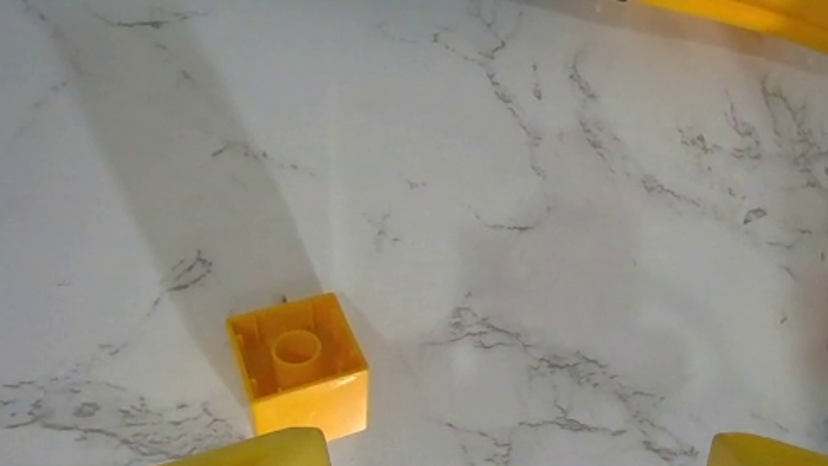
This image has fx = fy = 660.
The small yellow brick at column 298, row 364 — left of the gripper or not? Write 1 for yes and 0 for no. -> 1
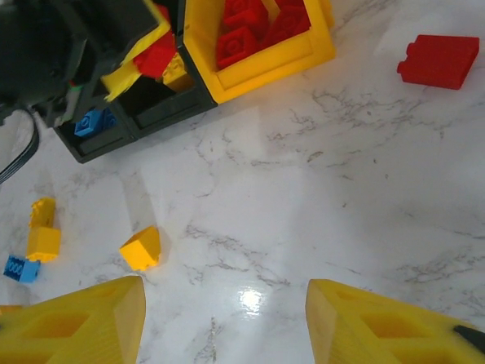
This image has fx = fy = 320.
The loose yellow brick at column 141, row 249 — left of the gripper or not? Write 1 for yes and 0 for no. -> 1
